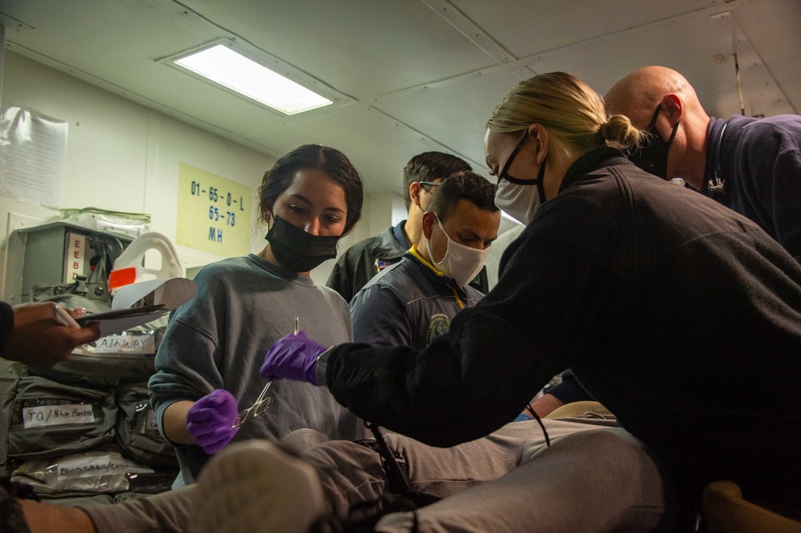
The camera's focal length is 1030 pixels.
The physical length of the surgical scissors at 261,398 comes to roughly 22 cm.
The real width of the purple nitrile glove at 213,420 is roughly 10 cm.
